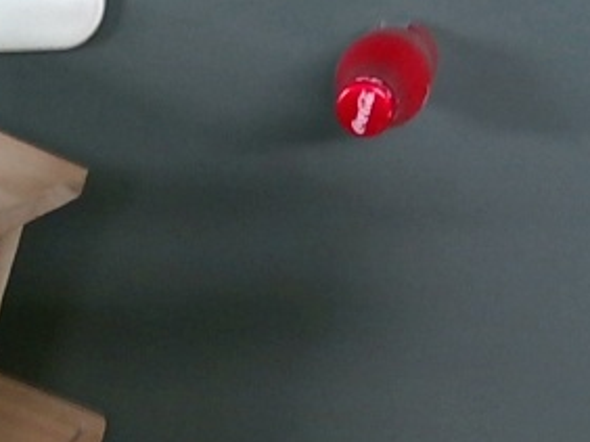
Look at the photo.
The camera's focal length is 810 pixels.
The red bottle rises 7 inches from the table.
